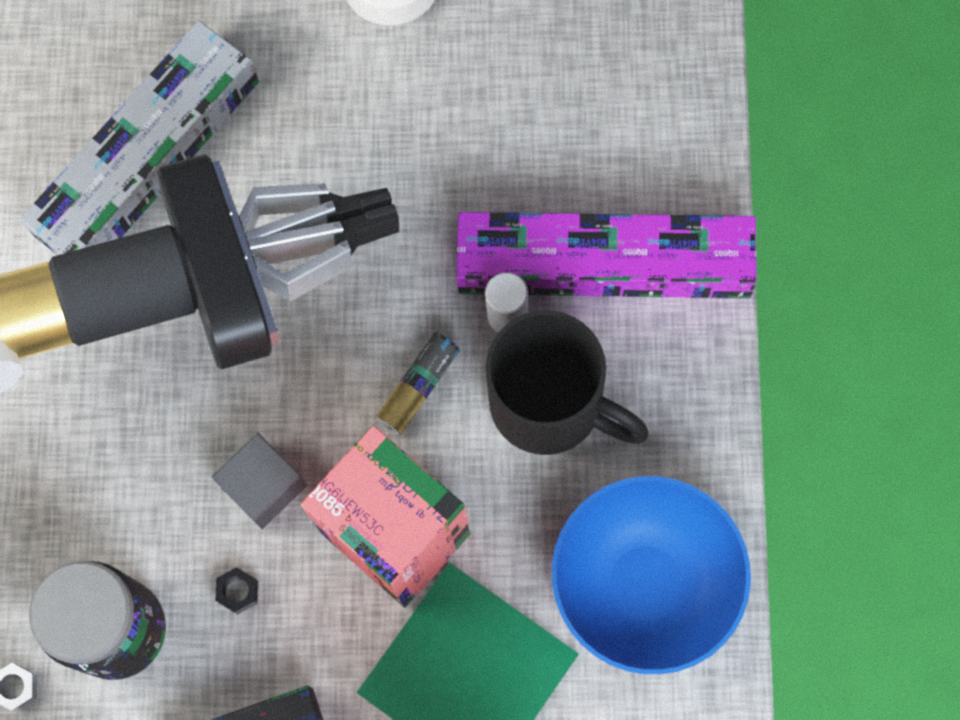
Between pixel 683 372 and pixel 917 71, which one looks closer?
pixel 683 372

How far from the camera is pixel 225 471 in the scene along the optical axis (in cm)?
117.4

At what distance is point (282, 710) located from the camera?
1.140m

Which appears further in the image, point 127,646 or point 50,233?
point 50,233

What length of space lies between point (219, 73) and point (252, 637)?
38.1 cm

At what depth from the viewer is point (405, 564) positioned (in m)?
1.074

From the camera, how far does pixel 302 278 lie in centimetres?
110.8

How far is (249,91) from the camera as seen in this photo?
1276 millimetres

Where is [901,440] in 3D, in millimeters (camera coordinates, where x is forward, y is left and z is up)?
(2129, -493, -94)

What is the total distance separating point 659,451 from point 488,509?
0.393 ft

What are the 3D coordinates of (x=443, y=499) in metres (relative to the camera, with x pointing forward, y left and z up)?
(1.083, 0.022, -0.083)

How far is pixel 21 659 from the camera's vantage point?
1.184m

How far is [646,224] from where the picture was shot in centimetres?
120.6

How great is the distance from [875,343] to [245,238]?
1.205 m

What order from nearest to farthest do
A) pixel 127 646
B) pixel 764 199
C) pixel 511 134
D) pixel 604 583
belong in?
pixel 127 646
pixel 604 583
pixel 511 134
pixel 764 199

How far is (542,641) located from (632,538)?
8.9 centimetres

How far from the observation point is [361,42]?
4.218 feet
